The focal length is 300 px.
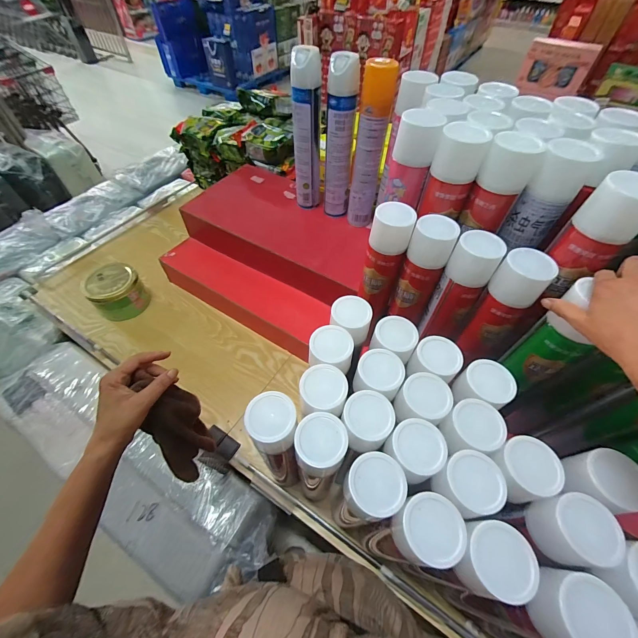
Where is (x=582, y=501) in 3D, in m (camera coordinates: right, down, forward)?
(0.273, 0.189, 0.311)

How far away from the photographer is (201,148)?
45.34 inches

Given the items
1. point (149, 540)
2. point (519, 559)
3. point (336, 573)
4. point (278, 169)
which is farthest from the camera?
point (278, 169)

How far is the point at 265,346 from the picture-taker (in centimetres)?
83.6

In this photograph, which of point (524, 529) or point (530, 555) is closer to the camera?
point (530, 555)

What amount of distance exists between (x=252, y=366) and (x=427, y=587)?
0.577 metres

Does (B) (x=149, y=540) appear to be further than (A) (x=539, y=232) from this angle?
Yes

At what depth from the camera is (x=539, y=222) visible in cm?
43.1

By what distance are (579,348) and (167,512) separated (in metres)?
0.919

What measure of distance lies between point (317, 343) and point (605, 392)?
42.6cm

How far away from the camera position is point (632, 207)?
0.332 meters

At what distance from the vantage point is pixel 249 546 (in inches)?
29.21

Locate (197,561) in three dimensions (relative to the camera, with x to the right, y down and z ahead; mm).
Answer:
(-285, 567, 703)

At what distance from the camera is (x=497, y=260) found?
0.425m

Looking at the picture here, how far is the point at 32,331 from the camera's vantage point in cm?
111.0

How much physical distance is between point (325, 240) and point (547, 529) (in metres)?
0.735

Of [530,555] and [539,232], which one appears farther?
[539,232]

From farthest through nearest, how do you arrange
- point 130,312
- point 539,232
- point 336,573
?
point 130,312 > point 539,232 > point 336,573

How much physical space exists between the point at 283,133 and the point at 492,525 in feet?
3.637

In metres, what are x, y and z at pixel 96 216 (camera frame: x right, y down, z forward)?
(-1.283, -0.589, 1.734)

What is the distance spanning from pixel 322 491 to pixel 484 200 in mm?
599

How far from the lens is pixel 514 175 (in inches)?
16.13

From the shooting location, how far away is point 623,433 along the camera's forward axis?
438 millimetres
